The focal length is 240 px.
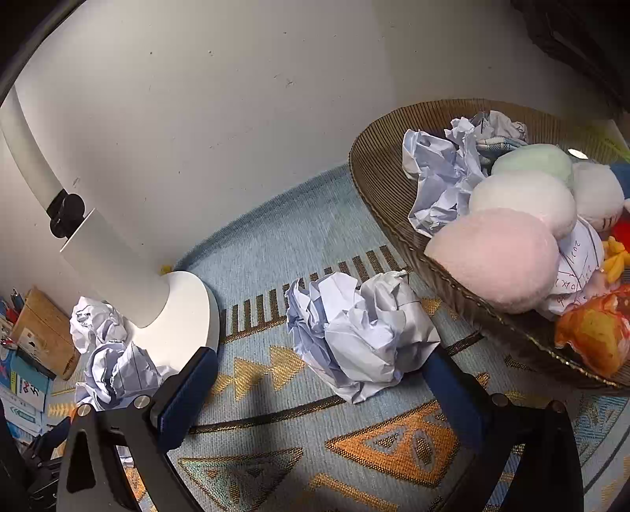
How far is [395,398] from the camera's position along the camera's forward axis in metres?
0.115

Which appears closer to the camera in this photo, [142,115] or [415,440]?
[415,440]

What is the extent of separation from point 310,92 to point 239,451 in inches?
10.66

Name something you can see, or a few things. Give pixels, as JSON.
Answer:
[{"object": "large crumpled paper ball", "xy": [360, 335]}, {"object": "wicker basket", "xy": [378, 169]}]

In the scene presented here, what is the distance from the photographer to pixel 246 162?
195 millimetres

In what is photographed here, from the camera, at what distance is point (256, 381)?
5.73 inches

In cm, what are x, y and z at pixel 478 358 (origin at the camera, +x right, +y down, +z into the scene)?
(9.3, 4.5, 11.3)

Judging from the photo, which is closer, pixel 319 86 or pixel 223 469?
pixel 223 469

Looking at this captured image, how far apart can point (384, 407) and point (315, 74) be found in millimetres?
246

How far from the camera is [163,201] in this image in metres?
0.193

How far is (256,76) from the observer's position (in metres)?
0.139

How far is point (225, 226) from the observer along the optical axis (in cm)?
23.4

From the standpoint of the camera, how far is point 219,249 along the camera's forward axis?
230mm

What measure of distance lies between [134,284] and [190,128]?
140 millimetres

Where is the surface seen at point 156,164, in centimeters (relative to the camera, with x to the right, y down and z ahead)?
(-14.5, -10.5, 16.6)

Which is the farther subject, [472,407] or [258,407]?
[258,407]

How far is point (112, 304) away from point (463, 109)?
387 mm

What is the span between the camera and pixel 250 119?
167 millimetres
